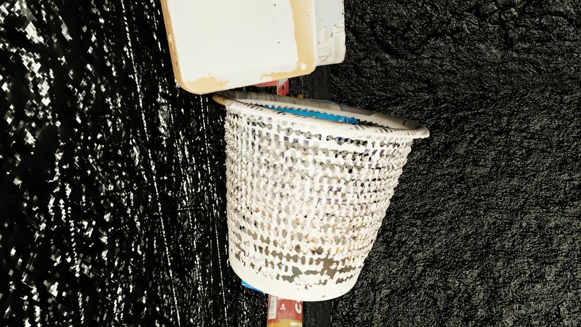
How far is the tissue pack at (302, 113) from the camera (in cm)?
60.7
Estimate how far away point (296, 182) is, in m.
0.568
